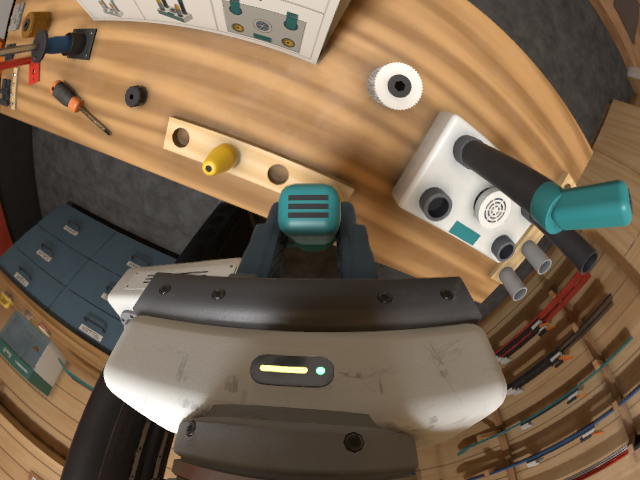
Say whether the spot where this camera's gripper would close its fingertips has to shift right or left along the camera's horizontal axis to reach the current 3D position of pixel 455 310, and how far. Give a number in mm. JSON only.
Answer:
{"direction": "right", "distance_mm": 45}

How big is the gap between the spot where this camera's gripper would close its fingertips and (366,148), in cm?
21.7

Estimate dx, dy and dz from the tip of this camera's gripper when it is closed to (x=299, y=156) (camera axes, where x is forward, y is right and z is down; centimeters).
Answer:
(18.1, -2.5, -10.3)

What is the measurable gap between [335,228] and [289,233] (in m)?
0.021

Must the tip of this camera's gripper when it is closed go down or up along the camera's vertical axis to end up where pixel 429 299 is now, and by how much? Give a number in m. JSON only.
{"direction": "down", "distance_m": 0.034}

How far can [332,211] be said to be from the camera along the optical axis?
0.369 feet

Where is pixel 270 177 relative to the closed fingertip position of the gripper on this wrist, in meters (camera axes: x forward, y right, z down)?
(0.193, -0.068, -0.075)

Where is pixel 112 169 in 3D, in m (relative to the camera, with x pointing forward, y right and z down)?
(1.131, -1.274, -0.433)

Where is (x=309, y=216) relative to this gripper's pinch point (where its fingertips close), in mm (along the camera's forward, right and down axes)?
(-52, 0, 6)

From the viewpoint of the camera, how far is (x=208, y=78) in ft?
0.907

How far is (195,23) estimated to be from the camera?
0.706 feet

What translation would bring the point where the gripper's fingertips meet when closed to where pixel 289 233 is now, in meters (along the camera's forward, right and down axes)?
(-0.047, -0.009, 0.013)

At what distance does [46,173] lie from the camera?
1.090 metres

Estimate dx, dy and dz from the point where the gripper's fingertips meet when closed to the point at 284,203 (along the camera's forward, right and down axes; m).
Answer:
(-0.050, -0.012, 0.000)

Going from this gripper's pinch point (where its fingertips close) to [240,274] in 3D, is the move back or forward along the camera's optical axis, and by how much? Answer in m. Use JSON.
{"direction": "back", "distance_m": 0.070}

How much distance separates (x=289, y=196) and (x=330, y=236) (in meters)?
0.029

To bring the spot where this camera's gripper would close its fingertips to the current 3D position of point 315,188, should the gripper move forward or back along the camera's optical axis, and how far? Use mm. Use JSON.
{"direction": "back", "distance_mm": 50}

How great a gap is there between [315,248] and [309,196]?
75mm

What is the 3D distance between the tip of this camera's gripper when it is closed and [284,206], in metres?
0.051

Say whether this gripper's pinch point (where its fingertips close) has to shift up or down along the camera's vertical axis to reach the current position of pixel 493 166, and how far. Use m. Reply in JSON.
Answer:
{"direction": "up", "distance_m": 0.055}
